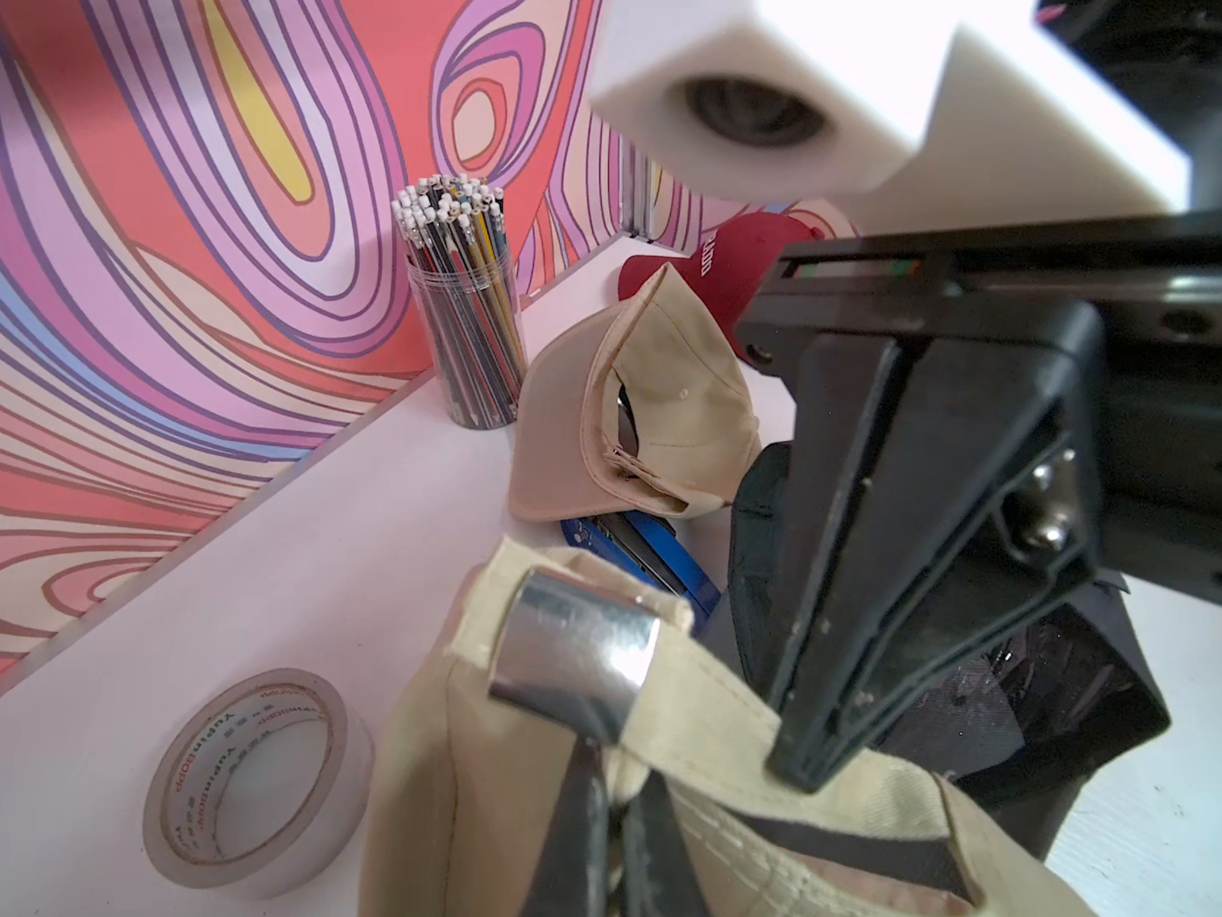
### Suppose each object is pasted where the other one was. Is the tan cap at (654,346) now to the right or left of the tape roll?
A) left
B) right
A) left

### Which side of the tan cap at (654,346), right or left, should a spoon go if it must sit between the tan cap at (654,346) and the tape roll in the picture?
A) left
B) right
A) left

